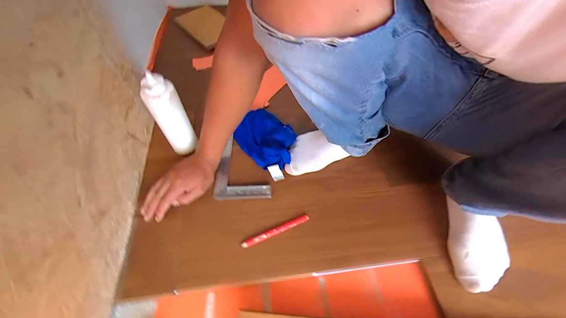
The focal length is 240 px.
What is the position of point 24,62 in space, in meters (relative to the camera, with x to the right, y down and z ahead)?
(-0.312, -0.116, 0.293)

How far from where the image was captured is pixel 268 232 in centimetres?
47.6

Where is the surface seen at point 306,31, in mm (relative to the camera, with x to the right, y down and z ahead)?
(19, -103, 195)

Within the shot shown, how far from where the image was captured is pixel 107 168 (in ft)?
1.443

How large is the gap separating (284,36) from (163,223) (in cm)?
44.1

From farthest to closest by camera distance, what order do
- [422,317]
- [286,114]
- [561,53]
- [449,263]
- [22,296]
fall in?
[286,114] > [449,263] > [422,317] > [22,296] > [561,53]

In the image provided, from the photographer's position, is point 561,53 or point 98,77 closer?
point 561,53

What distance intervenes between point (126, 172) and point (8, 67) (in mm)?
258

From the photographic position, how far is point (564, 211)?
274 mm

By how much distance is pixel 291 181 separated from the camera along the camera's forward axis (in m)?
0.554

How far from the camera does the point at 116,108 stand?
48.9 centimetres

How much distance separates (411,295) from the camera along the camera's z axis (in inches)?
16.88

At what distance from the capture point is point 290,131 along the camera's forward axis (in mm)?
579

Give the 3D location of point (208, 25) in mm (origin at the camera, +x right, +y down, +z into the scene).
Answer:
(-285, -508, 921)

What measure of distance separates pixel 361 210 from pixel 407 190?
117mm

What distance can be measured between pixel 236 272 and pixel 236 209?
0.128m

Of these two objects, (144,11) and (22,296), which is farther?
(144,11)

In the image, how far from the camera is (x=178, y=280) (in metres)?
0.430

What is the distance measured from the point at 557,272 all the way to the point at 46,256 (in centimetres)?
82.7

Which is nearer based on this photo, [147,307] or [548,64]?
[548,64]

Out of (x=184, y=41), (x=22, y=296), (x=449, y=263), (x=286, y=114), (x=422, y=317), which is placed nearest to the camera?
(x=22, y=296)

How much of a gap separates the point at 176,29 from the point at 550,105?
97.4 cm

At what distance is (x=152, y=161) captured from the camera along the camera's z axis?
0.573m
